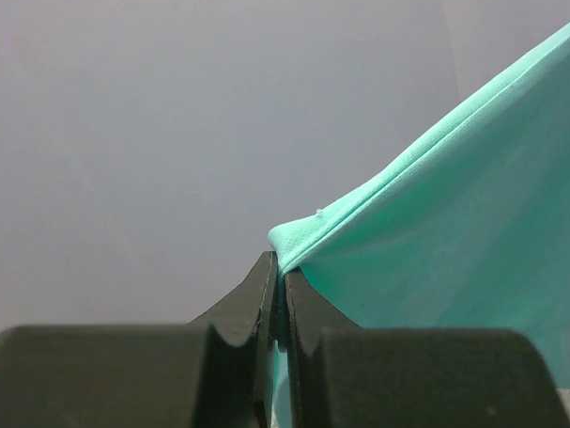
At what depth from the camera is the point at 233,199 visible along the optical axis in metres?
0.67

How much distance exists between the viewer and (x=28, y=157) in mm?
513

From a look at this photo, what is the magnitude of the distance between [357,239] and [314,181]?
615mm

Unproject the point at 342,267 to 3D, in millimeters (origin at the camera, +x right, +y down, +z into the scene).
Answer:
(23, 21, 145)

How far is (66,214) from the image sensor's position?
1.801 feet

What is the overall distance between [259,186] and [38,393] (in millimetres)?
668

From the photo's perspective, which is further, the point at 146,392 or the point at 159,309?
the point at 159,309

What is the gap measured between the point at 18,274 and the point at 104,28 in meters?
0.38

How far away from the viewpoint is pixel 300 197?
2.439 ft

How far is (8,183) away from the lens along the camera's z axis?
509 mm

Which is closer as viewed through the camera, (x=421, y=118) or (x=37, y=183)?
(x=37, y=183)

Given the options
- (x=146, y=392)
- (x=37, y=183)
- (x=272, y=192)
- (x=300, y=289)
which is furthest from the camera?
(x=272, y=192)

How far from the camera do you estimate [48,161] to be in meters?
0.53

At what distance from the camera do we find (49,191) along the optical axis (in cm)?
53.3

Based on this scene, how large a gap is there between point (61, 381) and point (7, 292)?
64.3 cm

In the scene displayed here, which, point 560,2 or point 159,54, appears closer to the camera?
point 159,54

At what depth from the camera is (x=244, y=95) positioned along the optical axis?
64.1 centimetres

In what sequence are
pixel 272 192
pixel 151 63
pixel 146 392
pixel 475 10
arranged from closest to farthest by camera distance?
pixel 146 392
pixel 151 63
pixel 272 192
pixel 475 10

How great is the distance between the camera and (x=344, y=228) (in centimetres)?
12.8

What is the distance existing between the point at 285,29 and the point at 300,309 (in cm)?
65.8

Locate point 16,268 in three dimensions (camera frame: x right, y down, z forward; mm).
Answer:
(-395, 80, 531)

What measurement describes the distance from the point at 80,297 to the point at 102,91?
0.32 metres

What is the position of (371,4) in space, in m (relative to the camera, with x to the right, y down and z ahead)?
(0.170, -0.411, 0.722)
